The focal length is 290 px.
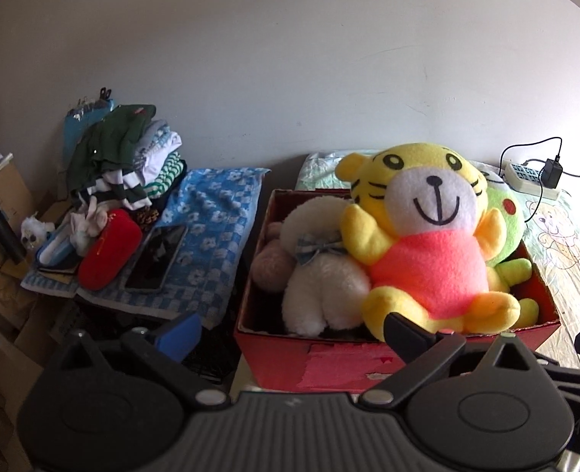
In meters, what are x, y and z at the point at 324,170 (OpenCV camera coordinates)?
(0.075, -0.145, 0.619)

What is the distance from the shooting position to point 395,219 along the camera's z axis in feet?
0.638

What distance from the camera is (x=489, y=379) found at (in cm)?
5.5

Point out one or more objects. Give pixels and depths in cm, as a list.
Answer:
- red oval pouch (109, 254): 42.2 cm
- blue flowered towel (211, 220): 54.5 cm
- small blue bow (310, 250): 21.9 cm
- dark tablet (157, 258): 46.6 cm

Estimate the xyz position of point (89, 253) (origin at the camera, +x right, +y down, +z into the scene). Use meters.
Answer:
(-0.358, 0.027, 0.416)

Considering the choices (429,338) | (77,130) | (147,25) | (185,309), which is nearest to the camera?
(429,338)

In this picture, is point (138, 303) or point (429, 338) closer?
point (429, 338)

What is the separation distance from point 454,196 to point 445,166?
0.028m

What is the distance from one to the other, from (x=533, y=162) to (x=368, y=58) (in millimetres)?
528

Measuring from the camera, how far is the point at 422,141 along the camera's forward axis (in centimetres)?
62.3

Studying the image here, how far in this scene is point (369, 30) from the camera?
478 mm

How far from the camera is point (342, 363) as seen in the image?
0.209 meters

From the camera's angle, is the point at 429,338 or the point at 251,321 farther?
the point at 251,321

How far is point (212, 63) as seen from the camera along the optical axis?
0.583 m

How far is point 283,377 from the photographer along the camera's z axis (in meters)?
0.247

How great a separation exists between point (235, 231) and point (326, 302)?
1.138 ft

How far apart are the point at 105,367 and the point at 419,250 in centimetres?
19.1

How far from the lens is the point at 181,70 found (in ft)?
1.961
